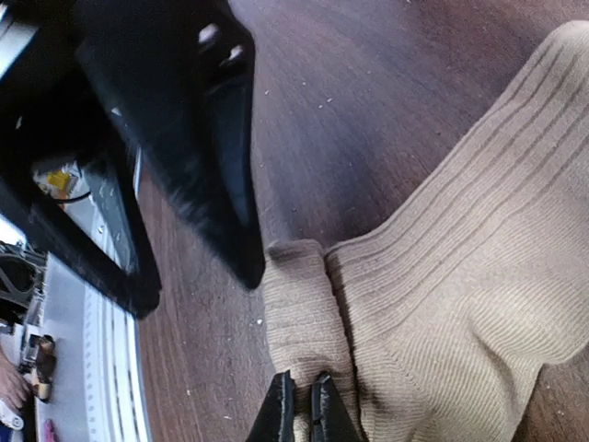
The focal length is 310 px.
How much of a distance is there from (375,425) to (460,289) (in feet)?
0.156

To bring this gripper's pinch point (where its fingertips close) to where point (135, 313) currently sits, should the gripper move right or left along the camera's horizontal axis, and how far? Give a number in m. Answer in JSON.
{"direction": "left", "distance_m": 0.052}

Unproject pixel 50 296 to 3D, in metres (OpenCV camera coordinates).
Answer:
(-0.494, 0.155, 0.469)

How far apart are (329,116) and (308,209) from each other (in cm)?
4.8

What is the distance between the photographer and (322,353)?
87 mm

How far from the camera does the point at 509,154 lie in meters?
0.080

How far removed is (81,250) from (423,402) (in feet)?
0.340

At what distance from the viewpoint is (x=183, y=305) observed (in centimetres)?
16.8

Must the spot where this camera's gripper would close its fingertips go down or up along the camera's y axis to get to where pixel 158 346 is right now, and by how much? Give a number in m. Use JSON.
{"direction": "down", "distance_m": 0.026}

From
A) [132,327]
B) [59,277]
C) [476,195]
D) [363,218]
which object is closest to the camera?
[476,195]

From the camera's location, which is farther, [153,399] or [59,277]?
[59,277]

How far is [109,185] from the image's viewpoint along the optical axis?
0.312 feet

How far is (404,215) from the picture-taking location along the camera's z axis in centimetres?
10.2

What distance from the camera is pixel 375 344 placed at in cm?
8.6

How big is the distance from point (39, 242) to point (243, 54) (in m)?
0.079

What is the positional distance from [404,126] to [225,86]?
7.1 centimetres

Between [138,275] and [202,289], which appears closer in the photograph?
[138,275]

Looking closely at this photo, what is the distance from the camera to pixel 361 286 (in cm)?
9.8

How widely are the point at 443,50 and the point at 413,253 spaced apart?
0.093m

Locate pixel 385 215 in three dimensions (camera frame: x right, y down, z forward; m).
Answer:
(0.031, -0.001, 0.109)

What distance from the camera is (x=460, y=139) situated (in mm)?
99

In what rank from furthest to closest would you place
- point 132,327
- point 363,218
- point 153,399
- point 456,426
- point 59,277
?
point 59,277 > point 132,327 > point 153,399 > point 363,218 > point 456,426

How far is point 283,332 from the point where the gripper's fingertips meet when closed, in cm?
2.0

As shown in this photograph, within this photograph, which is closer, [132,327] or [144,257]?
[144,257]

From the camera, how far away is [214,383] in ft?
0.434

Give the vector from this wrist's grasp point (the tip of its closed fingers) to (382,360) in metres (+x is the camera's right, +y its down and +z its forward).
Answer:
(0.023, -0.013, -0.010)

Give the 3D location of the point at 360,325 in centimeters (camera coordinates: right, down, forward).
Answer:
(1.9, 3.3, 9.2)
